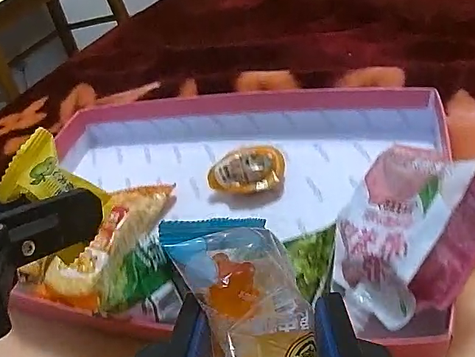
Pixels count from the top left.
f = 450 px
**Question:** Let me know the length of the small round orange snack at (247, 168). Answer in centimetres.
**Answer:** Approx. 4.7 cm.

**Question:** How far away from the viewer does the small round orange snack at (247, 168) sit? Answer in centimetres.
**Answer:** Approx. 27.1 cm.

